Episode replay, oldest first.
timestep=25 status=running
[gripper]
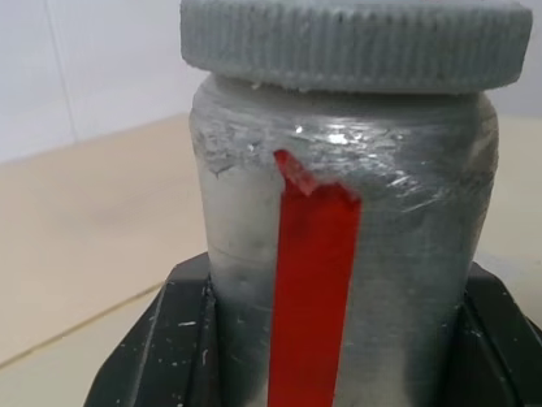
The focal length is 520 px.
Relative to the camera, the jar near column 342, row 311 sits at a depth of 6.3cm.
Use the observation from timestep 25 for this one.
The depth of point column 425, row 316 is 6.7cm.
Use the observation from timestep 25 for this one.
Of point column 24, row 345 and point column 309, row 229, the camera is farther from point column 24, row 345.
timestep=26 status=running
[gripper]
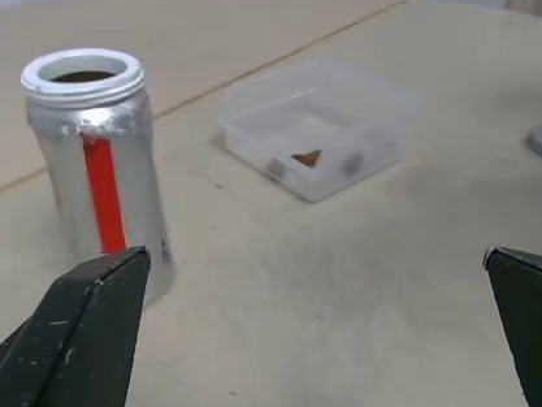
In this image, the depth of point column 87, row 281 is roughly 7.7cm.
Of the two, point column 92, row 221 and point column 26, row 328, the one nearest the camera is point column 26, row 328.
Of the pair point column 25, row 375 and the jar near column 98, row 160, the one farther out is the jar near column 98, row 160.
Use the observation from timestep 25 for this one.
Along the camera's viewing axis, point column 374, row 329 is 6.5cm out.
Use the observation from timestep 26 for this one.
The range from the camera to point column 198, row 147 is 37.2cm.
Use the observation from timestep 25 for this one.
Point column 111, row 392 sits 6.1cm from the camera.
